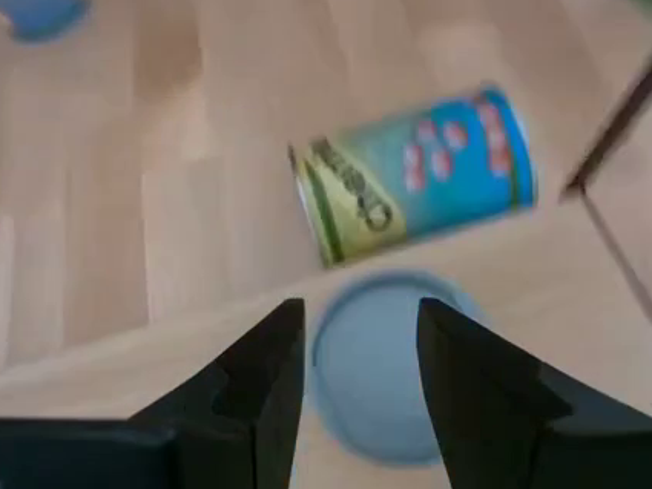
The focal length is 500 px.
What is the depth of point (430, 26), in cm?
32.0
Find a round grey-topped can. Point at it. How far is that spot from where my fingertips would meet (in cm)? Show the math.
Where the fingertips would meet: at (358, 317), depth ≈ 11.0 cm
Round grey-topped can: at (388, 376), depth ≈ 17.0 cm
Ahead = object depth - fingertip depth = 17.0 - 11.0 = 6.0 cm
Right of the fingertips ≈ 1.6 cm
Down from the fingertips ≈ 3.1 cm
Total distance = √(ahead² + right² + down²) = √(6.0² + 1.6² + 3.1²) = 6.9 cm
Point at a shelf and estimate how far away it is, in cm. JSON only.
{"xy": [49, 387], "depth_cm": 21.1}
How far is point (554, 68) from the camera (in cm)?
29.5
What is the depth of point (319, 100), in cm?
30.8
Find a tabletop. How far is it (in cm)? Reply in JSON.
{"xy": [203, 150], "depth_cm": 30.4}
